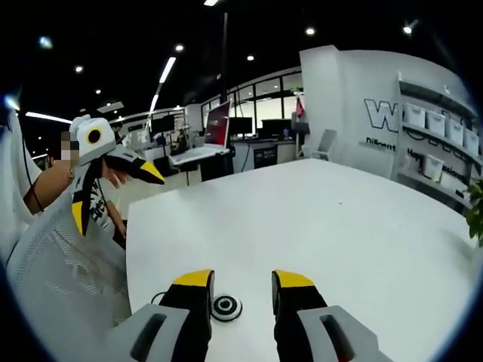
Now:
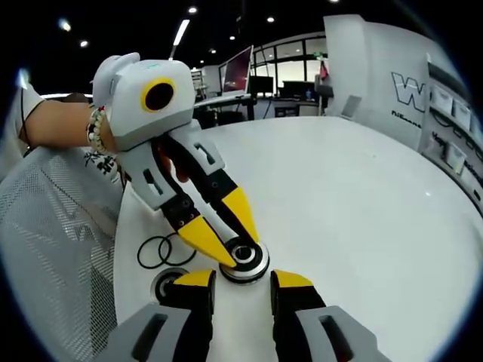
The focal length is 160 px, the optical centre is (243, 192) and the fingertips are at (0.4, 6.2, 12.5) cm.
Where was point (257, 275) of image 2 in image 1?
[236, 315]
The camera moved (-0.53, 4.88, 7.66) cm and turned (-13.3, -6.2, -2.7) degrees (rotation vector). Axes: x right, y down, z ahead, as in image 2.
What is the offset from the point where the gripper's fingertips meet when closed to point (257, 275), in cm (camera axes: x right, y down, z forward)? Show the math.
In image 1: (236, 315)
Lens distortion: too large to triangulate
Estimated depth ≈ 11.3 cm
Right of the camera ≈ 1.1 cm
Down from the camera ≈ 6.5 cm
Offset = (right, down, depth) − fingertips = (1.1, 6.5, 11.3) − (0.4, 6.2, 12.5) = (0.7, 0.3, -1.2) cm
Would closing now pinch that exact spot? yes
